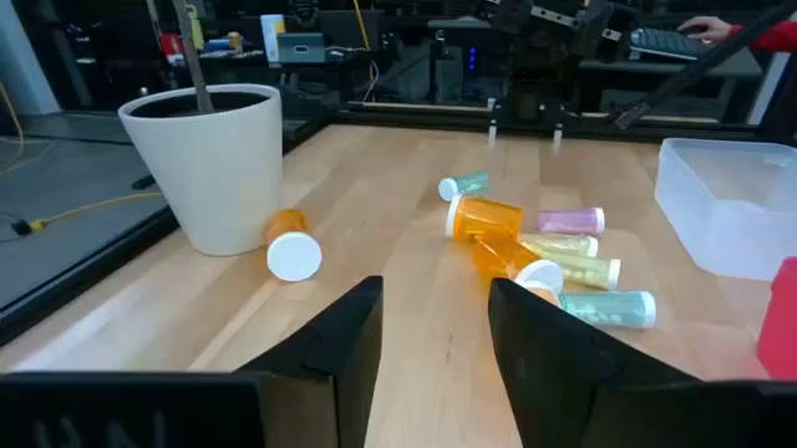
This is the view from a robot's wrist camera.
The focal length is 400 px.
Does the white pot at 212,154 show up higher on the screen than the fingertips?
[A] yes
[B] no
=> A
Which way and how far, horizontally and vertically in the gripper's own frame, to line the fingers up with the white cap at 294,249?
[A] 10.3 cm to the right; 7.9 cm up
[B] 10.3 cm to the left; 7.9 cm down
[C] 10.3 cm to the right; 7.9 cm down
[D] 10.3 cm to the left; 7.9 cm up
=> B
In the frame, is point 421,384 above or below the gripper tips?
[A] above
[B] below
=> B
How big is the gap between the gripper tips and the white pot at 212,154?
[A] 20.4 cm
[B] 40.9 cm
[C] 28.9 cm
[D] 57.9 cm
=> C
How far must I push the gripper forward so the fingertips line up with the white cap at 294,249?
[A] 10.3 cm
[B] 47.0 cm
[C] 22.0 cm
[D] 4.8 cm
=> C
